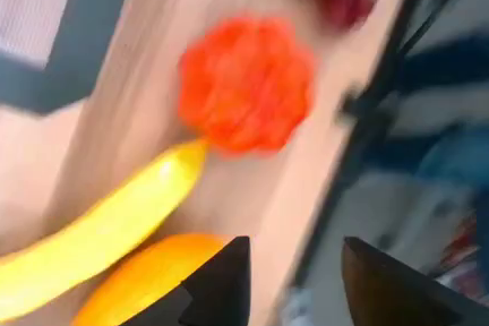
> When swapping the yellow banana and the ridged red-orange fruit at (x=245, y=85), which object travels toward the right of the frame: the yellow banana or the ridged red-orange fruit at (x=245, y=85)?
the yellow banana
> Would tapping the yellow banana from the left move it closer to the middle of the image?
yes
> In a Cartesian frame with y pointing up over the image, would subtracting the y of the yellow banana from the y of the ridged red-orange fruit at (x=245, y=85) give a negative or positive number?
positive
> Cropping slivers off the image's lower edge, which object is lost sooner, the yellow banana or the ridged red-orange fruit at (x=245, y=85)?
the yellow banana
